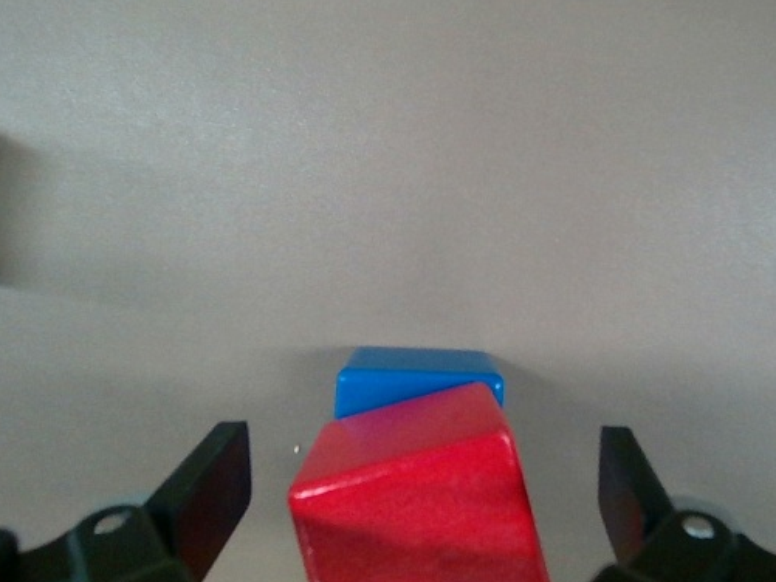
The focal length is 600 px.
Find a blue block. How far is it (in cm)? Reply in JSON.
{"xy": [418, 381], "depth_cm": 18.1}
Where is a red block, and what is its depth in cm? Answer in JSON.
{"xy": [418, 500], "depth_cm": 13.5}
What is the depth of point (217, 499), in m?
0.130
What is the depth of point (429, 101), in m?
0.230
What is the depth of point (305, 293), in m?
0.224
